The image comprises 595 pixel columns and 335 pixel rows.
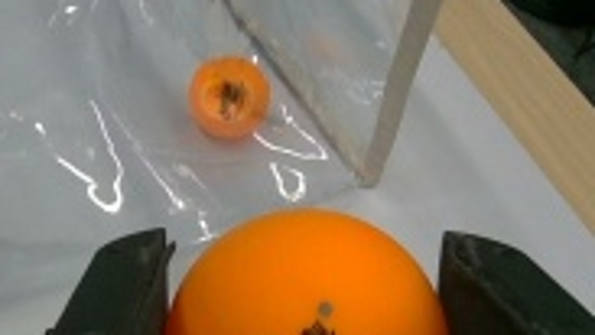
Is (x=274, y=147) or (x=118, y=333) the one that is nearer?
(x=118, y=333)

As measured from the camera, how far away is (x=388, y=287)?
3.47 inches

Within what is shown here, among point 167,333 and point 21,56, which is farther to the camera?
point 21,56

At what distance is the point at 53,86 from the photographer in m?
0.356

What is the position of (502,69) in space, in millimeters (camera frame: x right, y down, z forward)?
(134, -63, 487)

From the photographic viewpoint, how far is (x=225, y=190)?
1.134 feet

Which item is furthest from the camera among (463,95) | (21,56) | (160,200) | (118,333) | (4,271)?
(463,95)

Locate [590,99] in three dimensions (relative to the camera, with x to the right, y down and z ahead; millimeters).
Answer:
(582, -132, 1482)

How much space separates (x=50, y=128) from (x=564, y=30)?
146.5 centimetres

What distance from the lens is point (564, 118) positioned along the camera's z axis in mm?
472

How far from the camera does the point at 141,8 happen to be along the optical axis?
407 mm

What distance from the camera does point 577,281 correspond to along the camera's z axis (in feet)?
1.195

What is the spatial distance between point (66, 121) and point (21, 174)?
38 millimetres

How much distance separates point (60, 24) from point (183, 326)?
0.327 m

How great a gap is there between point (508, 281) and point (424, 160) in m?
0.308

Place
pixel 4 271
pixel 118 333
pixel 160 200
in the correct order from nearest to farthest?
pixel 118 333, pixel 4 271, pixel 160 200

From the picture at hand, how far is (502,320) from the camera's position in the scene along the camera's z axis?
0.081 m

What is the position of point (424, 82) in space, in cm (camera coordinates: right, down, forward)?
(7.3, -4.8, 43.0)

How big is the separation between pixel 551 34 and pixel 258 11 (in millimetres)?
1295

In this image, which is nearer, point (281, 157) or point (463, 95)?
point (281, 157)

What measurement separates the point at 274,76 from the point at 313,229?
0.317 m

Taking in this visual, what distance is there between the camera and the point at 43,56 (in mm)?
365

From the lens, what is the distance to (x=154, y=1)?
1.355 feet
